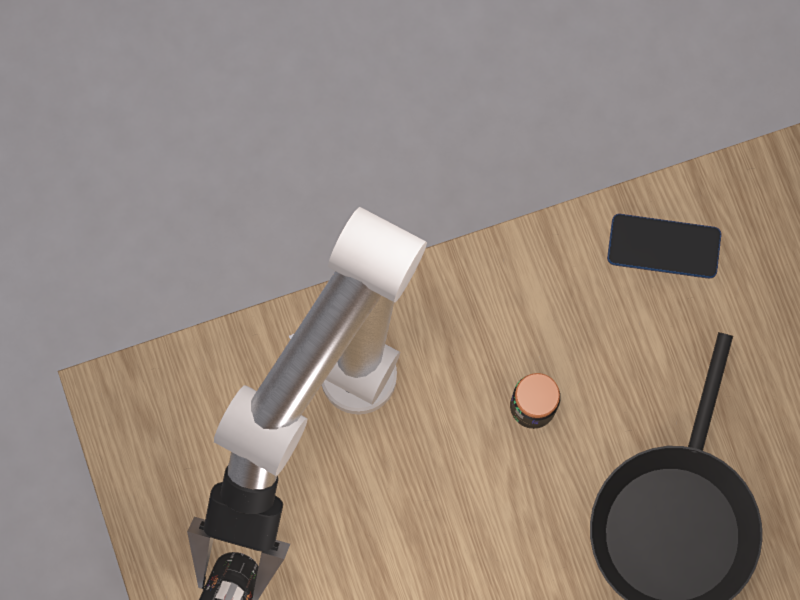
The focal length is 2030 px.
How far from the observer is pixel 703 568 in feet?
9.338

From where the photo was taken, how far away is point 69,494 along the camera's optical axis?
12.056 ft

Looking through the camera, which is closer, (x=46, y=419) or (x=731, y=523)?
(x=731, y=523)

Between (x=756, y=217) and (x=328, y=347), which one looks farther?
(x=756, y=217)

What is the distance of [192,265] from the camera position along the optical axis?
376.9 centimetres

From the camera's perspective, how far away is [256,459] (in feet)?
8.377

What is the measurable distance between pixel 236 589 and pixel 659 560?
601 mm

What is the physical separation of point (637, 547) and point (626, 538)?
0.020 meters

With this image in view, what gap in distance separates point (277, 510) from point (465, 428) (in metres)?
0.375

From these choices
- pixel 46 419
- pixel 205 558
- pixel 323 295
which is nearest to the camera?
pixel 323 295

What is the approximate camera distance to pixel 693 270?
293.6 cm

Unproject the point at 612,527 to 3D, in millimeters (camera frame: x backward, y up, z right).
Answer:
(-2858, -320, 299)

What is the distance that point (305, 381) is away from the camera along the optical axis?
2.498 metres

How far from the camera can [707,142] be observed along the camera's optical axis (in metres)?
3.824

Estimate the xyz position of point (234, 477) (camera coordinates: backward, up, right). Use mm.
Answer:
(-2591, -226, -211)

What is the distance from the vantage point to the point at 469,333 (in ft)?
9.589

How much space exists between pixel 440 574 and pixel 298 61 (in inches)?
52.55

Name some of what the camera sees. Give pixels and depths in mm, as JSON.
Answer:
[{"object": "phone", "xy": [664, 246], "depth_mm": 2943}, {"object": "jar", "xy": [535, 400], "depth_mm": 2803}]
